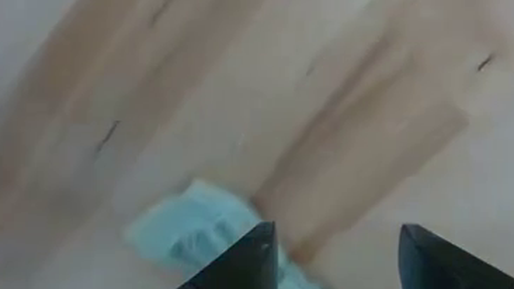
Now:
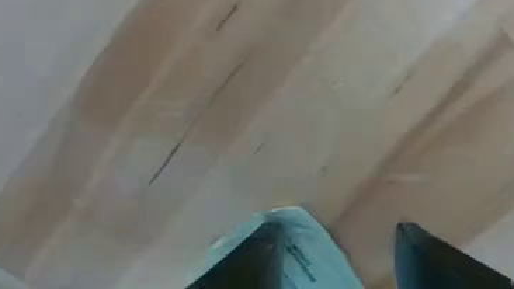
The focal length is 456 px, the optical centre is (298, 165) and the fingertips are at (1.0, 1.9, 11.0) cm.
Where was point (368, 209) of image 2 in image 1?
[284, 181]
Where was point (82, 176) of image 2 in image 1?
[25, 154]
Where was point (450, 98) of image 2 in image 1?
[351, 82]
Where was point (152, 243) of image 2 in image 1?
[90, 215]
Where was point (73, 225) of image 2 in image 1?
[16, 200]
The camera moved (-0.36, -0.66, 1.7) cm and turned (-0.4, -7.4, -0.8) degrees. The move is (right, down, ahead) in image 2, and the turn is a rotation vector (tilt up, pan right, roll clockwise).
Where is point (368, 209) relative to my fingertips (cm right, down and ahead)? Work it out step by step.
Match in image 1: (284, 181)
Lens distortion: small
Without the rotation = (284, 181) rotated by (0.4, 7.4, 0.8) degrees = (343, 178)
Parallax in y = 178 - 209 = -31 px
Pixels from centre = 178 - 165 = 13 px
Depth = (focal length * move down - pixels from centre * move ahead) / parallax = (456 * (-0.66) - 13 * 1.7) / (-31) = (-300.96 - 22.1) / (-31) = -323.06 / (-31) = 10.4 cm
Right of the camera = (x - centre x) * depth / focal length = (368 - 298) * 10.4 / 456 = 1.6 cm
Down from the camera = (y - centre y) * depth / focal length = (209 - 165) * 10.4 / 456 = 1.0 cm
Offset = (right, down, depth) - fingertips = (1.6, 1.0, 10.4) - (1.0, 1.9, 11.0) = (0.6, -0.9, -0.6) cm
If I closed now, would that point be between the fingertips? maybe
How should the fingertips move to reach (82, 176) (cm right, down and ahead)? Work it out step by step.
Match in image 1: (25, 154)
Lens distortion: small
Without the rotation = (25, 154) rotated by (0.4, 7.4, 0.8) degrees = (100, 148)
Parallax in y = 148 - 176 = -28 px
Pixels from centre = 148 - 165 = -17 px
Depth = (focal length * move down - pixels from centre * move ahead) / parallax = (456 * (-0.66) - (-17) * 1.7) / (-28) = (-300.96 - (-28.9)) / (-28) = -272.06 / (-28) = 9.7 cm
Right of the camera = (x - centre x) * depth / focal length = (82 - 298) * 9.7 / 456 = -4.6 cm
Down from the camera = (y - centre y) * depth / focal length = (176 - 165) * 9.7 / 456 = 0.2 cm
Offset = (right, down, depth) - fingertips = (-4.6, 0.2, 9.7) - (1.0, 1.9, 11.0) = (-5.6, -1.7, -1.3) cm
If I closed now, would that point be between the fingertips? no
